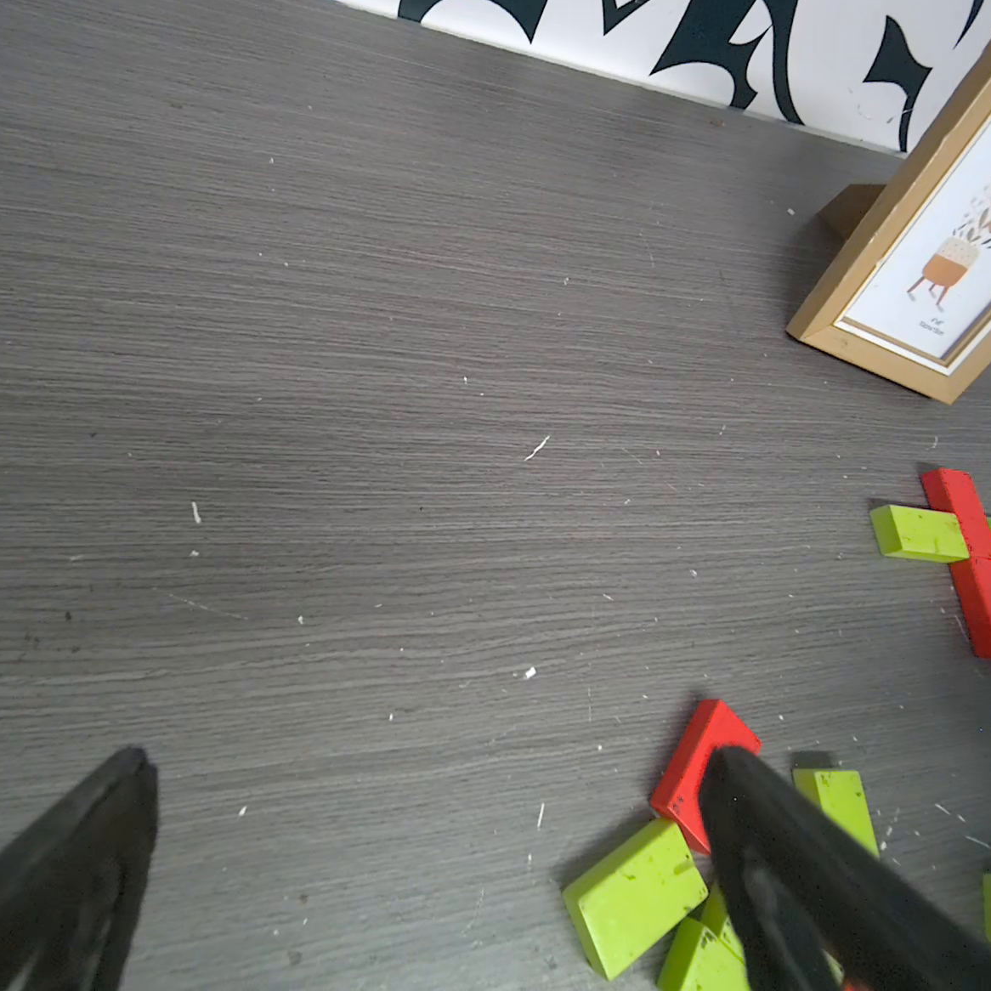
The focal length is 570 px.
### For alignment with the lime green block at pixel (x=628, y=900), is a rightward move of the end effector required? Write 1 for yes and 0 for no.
1

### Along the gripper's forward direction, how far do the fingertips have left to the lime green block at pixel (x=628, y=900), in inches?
About 2.9 inches

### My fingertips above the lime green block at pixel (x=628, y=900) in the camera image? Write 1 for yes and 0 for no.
1

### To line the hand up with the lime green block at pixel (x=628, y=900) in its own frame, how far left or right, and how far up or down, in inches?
Right: 3.5 inches, then down: 7.0 inches

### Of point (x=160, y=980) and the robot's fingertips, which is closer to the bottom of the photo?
Point (x=160, y=980)

